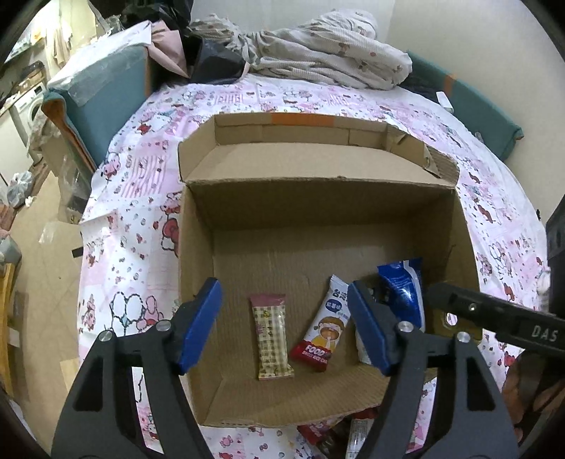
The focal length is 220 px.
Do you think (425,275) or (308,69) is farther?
(308,69)

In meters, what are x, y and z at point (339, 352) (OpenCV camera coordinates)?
(0.063, 0.143, 0.210)

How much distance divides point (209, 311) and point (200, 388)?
0.267 ft

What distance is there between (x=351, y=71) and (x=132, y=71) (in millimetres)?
806

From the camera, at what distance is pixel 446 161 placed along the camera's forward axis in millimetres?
210

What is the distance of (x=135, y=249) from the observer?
0.833 feet

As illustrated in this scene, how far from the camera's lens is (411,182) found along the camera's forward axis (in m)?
0.18

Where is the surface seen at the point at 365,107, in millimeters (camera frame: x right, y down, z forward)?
(259, -378, 581)

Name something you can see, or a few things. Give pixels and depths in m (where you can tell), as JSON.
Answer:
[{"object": "blue packet", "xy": [403, 293], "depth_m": 0.211}, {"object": "open cardboard box", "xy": [198, 247], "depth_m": 0.177}, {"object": "floor", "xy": [42, 282]}, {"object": "white-and-red rice cake packet", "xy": [327, 332], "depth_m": 0.208}, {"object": "checked yellow-and-maroon bar", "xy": [272, 339], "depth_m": 0.205}]

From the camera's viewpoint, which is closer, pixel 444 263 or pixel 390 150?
pixel 444 263

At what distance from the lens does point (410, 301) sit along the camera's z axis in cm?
20.7

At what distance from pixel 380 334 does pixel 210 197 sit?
0.16 meters

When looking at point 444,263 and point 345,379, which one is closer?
point 345,379

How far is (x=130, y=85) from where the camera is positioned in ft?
1.29

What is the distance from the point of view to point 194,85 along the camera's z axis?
58.5cm

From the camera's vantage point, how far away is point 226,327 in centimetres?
21.0

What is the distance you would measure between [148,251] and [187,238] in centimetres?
15.8

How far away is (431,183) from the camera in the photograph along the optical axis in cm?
18.8
